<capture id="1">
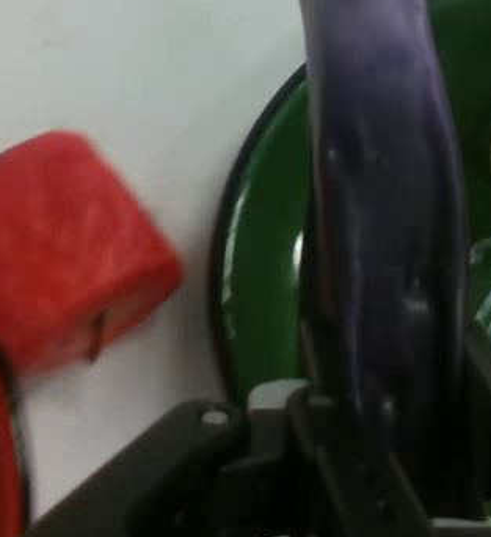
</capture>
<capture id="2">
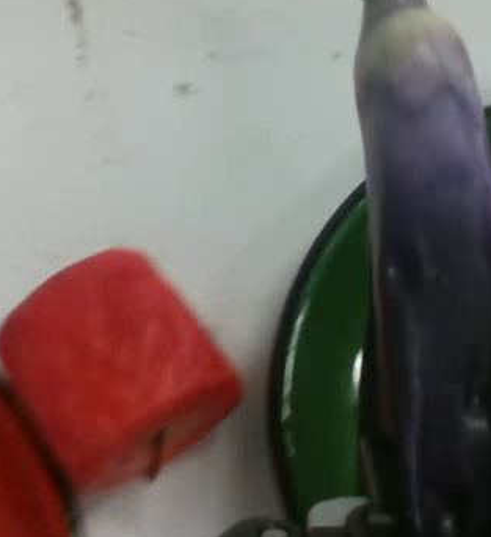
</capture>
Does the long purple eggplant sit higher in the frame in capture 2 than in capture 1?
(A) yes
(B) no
B

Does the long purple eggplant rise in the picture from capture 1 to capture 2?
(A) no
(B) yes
A

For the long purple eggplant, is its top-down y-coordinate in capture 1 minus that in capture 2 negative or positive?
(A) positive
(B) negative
B

